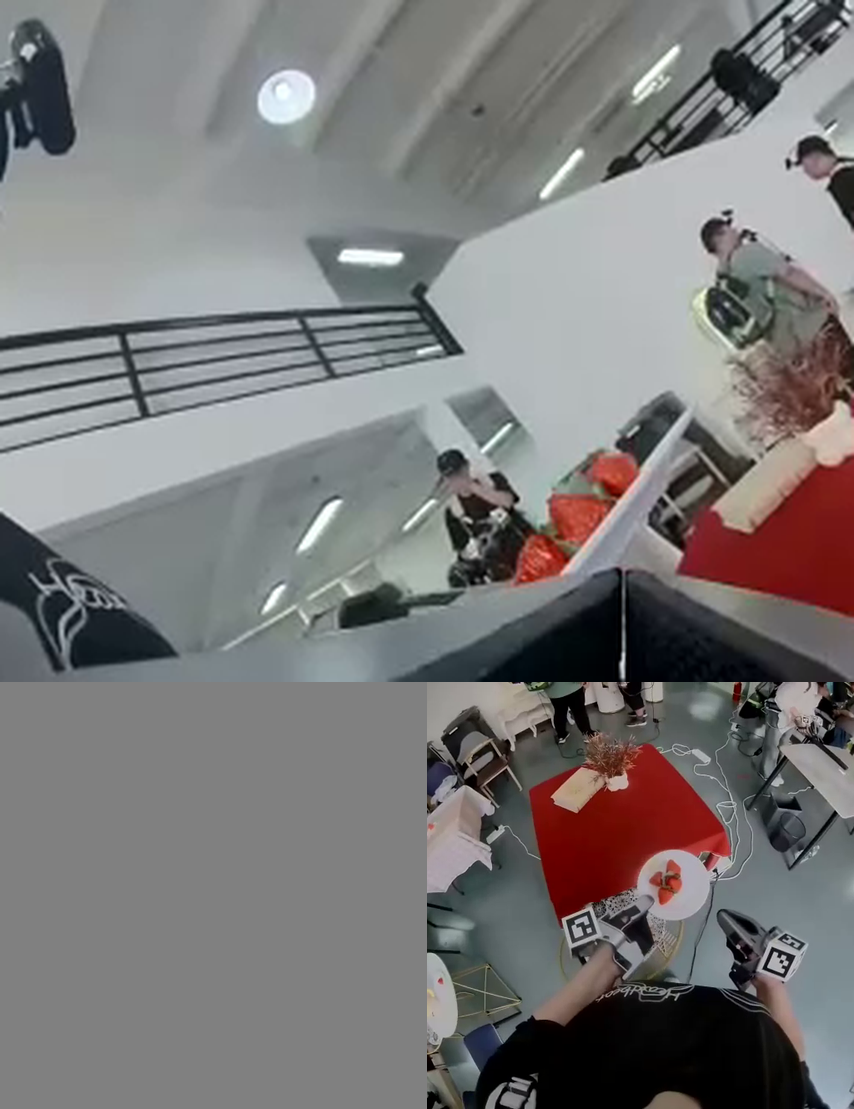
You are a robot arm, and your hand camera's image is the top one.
**Question:** Does point column 659, row 357 or point column 816, row 386 sit farther from the camera? Format: JSON
**Answer:** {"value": "point column 659, row 357"}

**Question:** Report the depth value at point column 309, row 204. Report lengths in metres. Format: JSON
**Answer:** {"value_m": 5.39}

**Question:** Find the distance between point column 772, row 183 and the camera. Report lengths in metres. Format: JSON
**Answer:** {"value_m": 2.58}

**Question:** Quick check: how far is point column 526, row 192 from point column 772, row 183 in metres? Format: JSON
**Answer:** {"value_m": 4.25}

**Question:** Determine the additional camera distance of point column 526, row 192 over point column 547, row 248. Report lengths in metres. Format: JSON
**Answer:** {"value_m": 2.53}

**Question:** camera to point column 594, row 380 distance pls
Report lengths in metres. Format: JSON
**Answer:** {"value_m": 3.67}

**Question:** Give the 3D distance separating point column 309, row 204 and point column 816, row 386. Report lengths in metres. Format: JSON
**Answer:** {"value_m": 5.52}

